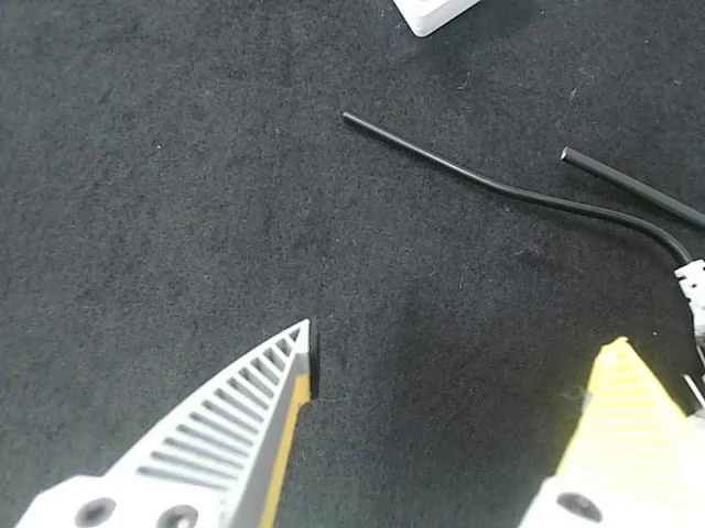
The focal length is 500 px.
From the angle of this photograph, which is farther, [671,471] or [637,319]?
[637,319]

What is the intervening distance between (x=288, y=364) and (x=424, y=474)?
0.080 meters

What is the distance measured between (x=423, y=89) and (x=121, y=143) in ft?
0.379

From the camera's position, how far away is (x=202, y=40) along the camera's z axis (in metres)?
0.198

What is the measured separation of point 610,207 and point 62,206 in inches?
7.79

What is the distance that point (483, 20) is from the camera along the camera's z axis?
0.195m

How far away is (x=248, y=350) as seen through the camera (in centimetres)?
17.1

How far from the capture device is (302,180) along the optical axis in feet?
0.602

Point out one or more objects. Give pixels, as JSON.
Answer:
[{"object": "black wire", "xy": [496, 187]}]

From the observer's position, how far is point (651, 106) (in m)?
0.184

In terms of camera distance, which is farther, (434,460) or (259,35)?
(259,35)

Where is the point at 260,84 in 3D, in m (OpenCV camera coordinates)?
(-0.031, -0.067, 0.192)

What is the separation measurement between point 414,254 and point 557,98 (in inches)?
3.16

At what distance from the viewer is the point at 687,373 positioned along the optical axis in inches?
6.47

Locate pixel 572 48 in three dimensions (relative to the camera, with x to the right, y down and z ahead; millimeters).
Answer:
(88, -79, 191)

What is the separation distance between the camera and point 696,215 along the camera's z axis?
0.173 meters

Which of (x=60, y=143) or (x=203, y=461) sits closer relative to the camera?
(x=203, y=461)

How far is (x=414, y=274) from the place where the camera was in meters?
0.175
